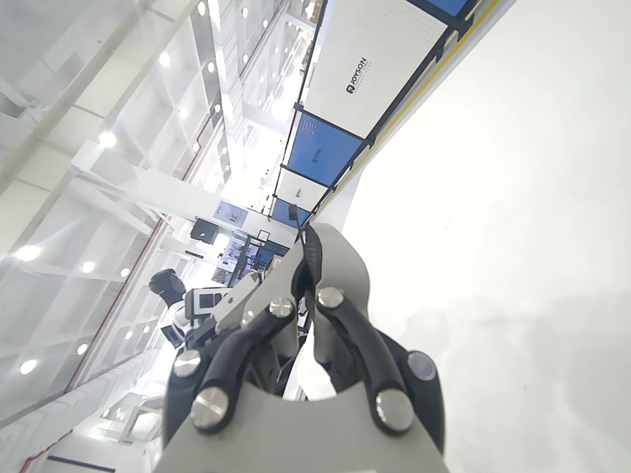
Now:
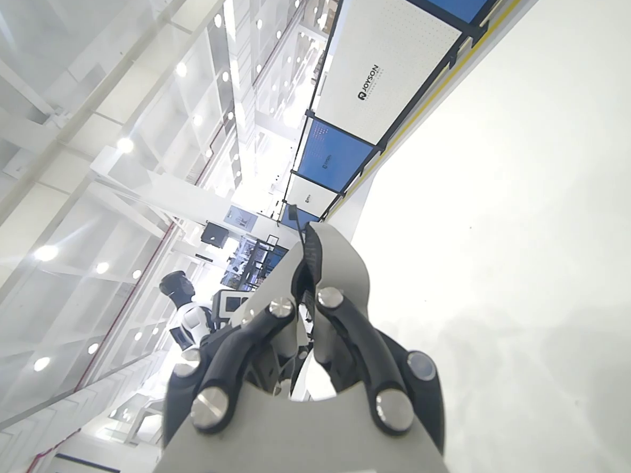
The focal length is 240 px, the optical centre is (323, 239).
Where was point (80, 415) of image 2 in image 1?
[71, 416]
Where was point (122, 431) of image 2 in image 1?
[115, 430]
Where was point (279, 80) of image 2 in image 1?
[267, 71]
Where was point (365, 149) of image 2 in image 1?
[354, 143]
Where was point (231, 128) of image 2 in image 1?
[219, 120]
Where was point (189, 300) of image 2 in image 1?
[180, 298]
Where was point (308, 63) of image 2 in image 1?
[296, 53]
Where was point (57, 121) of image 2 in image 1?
[33, 114]
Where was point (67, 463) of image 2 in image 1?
[60, 464]
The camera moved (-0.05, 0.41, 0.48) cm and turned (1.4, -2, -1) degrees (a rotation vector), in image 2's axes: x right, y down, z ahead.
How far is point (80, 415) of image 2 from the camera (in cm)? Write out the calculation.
Match in image 1: (71, 416)
Lens distortion: small
Corrected for the turn = (71, 416) rotated by (-1.4, 2, 1) degrees = (81, 414)
Disparity in x = 81 - 80 = 1 px, too small to triangulate
Depth by eye ≈ 398.7 cm
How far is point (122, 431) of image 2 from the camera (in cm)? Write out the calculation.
Match in image 1: (115, 430)
Lens distortion: small
Corrected for the turn = (115, 430) rotated by (-1.4, 2, 1) degrees = (122, 430)
Disparity in y = 430 - 431 = -1 px, too small to triangulate
Depth by eye ≈ 452.4 cm
